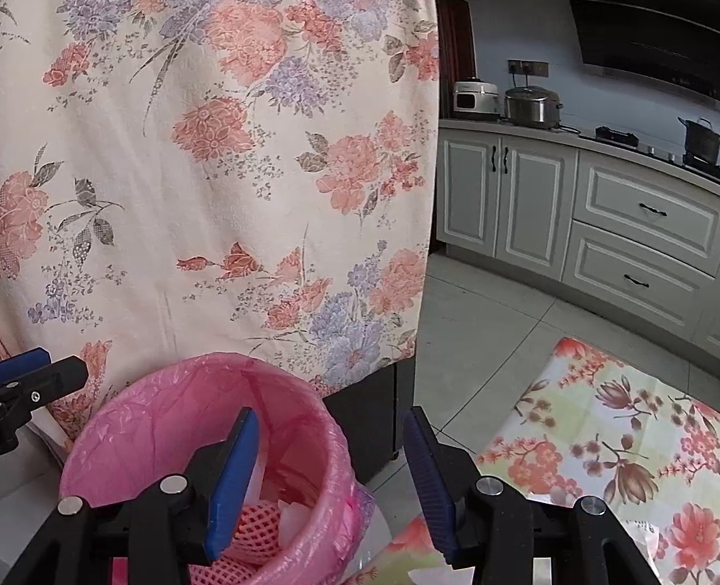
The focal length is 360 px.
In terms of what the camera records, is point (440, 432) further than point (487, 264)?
No

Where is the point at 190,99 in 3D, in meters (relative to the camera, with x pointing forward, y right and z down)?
(0.299, -0.165, -0.202)

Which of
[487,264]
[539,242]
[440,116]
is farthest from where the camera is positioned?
[440,116]

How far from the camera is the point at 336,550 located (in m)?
0.215

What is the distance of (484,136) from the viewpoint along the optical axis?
5.127ft

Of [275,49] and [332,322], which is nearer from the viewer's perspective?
[275,49]

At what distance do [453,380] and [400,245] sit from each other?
0.783 meters

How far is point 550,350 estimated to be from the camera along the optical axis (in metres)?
1.306

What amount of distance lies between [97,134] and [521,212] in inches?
66.99

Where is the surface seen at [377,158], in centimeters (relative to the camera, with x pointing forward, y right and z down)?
(50.0, 2.7, -19.5)

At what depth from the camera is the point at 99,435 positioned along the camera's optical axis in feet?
0.811

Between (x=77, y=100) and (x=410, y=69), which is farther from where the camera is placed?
(x=410, y=69)

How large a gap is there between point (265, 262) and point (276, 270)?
0.020 meters

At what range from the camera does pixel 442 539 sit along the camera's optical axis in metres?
0.068

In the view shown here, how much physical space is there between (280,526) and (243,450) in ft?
0.845

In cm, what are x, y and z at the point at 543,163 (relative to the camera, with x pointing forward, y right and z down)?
(140.4, 83.2, -59.6)

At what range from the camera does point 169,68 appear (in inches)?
10.84

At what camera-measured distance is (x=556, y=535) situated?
60 mm

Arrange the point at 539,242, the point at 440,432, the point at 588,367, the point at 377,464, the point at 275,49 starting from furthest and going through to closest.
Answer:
the point at 539,242, the point at 440,432, the point at 377,464, the point at 588,367, the point at 275,49

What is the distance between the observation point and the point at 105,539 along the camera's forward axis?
0.165 feet

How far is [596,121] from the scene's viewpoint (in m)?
1.495

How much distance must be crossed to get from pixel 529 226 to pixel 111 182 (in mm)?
1700

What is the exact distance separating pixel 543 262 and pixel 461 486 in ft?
5.813
